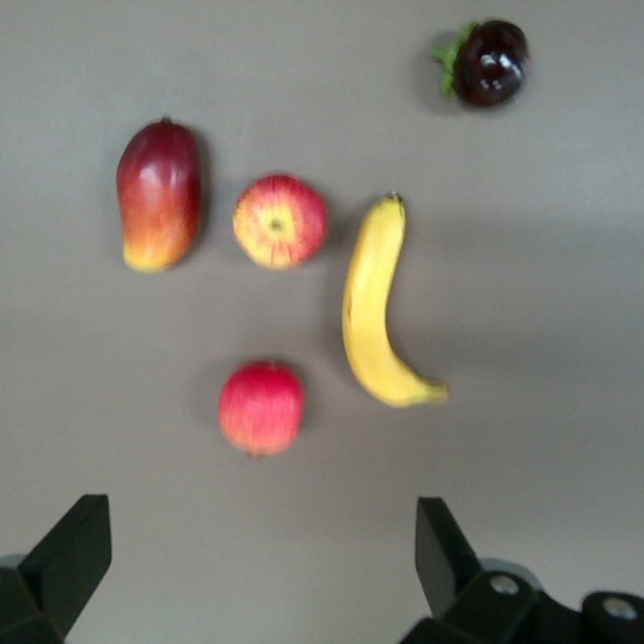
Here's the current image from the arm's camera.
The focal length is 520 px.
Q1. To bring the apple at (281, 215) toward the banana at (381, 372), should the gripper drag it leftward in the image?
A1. No.

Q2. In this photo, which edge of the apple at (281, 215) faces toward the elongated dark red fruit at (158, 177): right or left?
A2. Left.

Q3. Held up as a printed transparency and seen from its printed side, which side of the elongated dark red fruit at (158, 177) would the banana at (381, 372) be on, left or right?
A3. Right.

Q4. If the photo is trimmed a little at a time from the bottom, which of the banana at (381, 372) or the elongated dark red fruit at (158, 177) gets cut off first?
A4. The banana.

